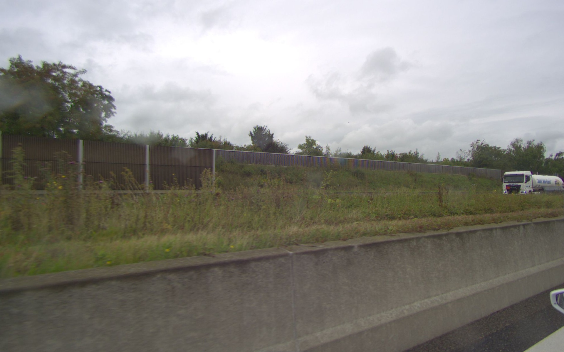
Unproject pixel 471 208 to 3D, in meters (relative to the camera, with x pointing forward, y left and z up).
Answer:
(6.56, -4.24, -0.66)

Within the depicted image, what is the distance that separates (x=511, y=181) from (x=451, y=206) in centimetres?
4077

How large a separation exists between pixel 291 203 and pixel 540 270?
3.89 meters

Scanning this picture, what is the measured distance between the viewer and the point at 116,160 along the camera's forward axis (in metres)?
20.2

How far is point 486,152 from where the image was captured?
70.6 metres

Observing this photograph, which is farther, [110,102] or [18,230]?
[110,102]

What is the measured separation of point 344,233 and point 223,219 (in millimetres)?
1615

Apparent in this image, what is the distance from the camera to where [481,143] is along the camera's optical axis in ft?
236

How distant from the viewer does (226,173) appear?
2961 centimetres

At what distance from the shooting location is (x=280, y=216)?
14.5ft

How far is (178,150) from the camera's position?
2226cm

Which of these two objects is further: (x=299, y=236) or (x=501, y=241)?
(x=501, y=241)

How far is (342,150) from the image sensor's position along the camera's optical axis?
148ft

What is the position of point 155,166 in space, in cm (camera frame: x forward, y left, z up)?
(2145, 951, 84)

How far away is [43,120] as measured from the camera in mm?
22747

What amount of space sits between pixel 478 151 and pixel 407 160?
35.5m

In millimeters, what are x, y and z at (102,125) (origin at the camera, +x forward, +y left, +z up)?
(28652, 17954, 4995)

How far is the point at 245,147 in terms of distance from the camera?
37.0 metres

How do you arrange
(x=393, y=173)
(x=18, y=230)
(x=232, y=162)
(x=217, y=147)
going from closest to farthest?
1. (x=18, y=230)
2. (x=232, y=162)
3. (x=217, y=147)
4. (x=393, y=173)

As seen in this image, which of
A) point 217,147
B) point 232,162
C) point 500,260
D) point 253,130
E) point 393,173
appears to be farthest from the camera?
point 393,173

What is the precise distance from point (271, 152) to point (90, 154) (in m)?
20.4

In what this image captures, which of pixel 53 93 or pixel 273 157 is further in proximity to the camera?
pixel 273 157

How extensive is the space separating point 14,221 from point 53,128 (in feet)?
86.3
